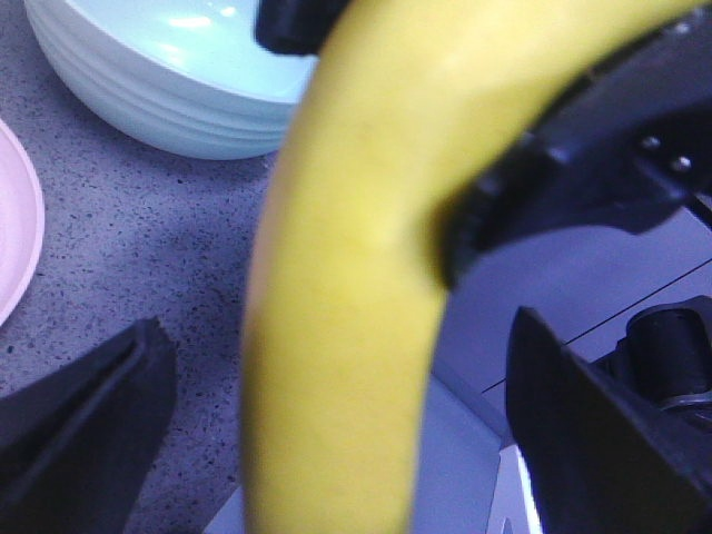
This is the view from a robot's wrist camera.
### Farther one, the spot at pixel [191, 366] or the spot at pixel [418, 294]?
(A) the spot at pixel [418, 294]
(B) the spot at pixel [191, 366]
B

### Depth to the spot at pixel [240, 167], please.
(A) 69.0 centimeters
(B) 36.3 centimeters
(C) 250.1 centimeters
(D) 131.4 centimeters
B

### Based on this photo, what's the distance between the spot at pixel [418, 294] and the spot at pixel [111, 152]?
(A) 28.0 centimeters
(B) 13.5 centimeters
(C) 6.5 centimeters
A

